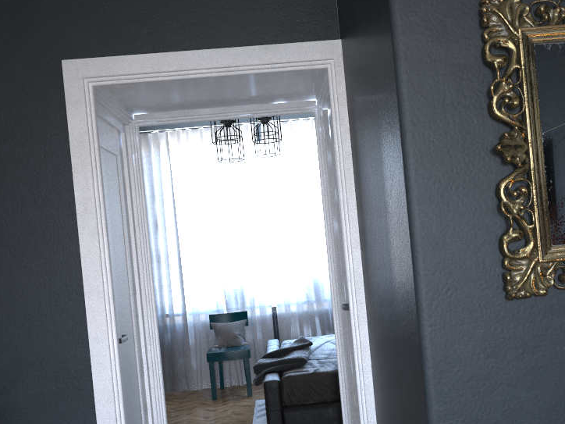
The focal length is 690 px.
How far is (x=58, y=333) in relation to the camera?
2.87 m

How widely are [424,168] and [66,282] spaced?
171 centimetres

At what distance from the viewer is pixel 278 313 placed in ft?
24.3

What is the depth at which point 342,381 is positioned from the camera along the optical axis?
3.78m

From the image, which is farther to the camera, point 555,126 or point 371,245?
point 371,245

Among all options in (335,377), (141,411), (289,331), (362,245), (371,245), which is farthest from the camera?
(289,331)

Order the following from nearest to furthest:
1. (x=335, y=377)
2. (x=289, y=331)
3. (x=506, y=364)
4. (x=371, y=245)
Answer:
(x=506, y=364) → (x=371, y=245) → (x=335, y=377) → (x=289, y=331)

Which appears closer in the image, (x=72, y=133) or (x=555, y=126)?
(x=555, y=126)

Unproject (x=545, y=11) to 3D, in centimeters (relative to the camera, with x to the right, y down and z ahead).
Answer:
(67, -51, 176)

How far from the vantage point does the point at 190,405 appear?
6.62 metres

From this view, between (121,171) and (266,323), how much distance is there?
4.01 m

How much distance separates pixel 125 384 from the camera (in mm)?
3288

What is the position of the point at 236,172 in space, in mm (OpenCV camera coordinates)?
(-492, -422, 7460)

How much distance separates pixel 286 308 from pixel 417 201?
18.7 feet

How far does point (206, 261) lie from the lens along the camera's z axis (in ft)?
24.3

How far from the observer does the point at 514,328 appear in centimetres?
175

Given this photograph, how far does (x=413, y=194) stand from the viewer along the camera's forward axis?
1763 mm

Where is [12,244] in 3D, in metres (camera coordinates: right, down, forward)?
(-1.10, 0.14, 2.88)

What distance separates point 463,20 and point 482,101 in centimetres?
21

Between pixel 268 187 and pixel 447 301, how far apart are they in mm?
5767

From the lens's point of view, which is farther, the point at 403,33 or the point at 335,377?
the point at 335,377

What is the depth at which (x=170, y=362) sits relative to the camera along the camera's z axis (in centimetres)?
740

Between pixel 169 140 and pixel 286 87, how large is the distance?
4180 millimetres
